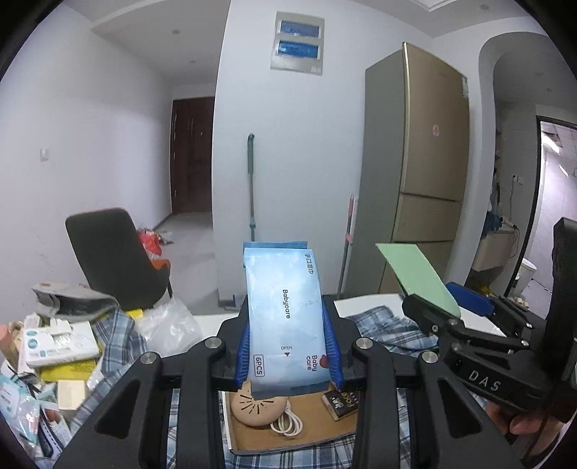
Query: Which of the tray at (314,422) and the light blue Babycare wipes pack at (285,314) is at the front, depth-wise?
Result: The light blue Babycare wipes pack
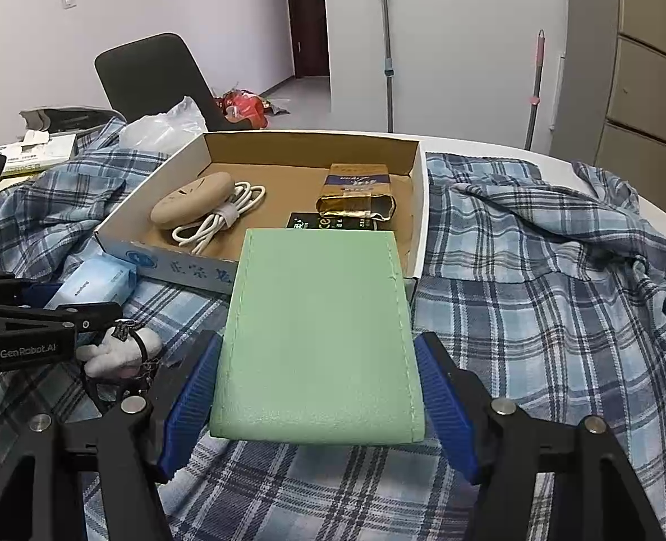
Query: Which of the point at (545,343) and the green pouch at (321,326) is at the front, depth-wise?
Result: The green pouch at (321,326)
